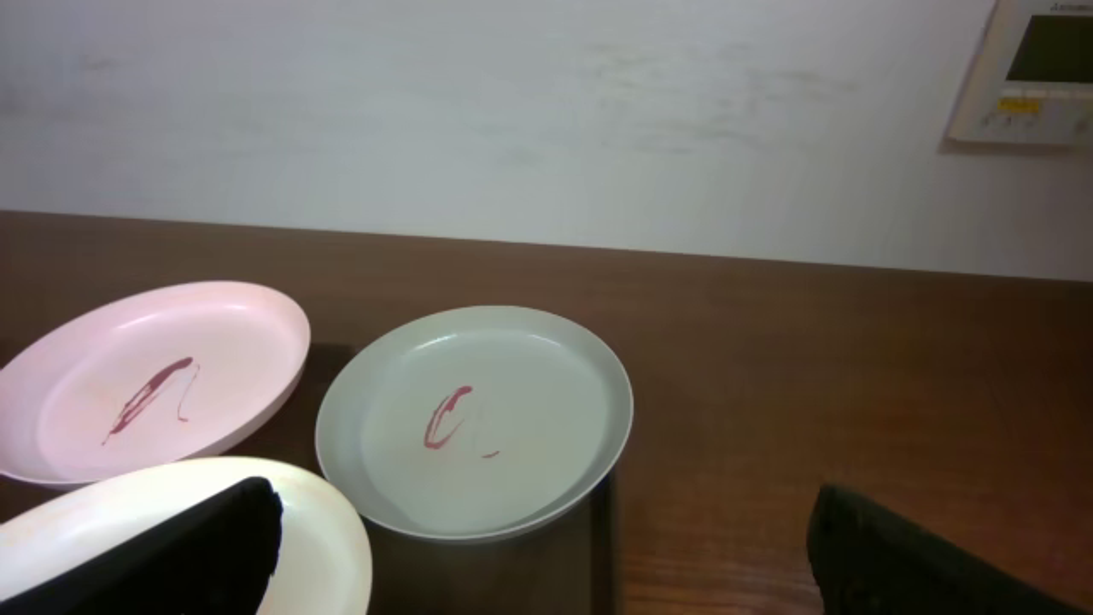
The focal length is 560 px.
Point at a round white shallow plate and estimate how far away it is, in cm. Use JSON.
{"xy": [475, 412], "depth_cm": 35.1}
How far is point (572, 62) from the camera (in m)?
0.544
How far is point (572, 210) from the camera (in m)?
0.616
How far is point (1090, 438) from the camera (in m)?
0.367
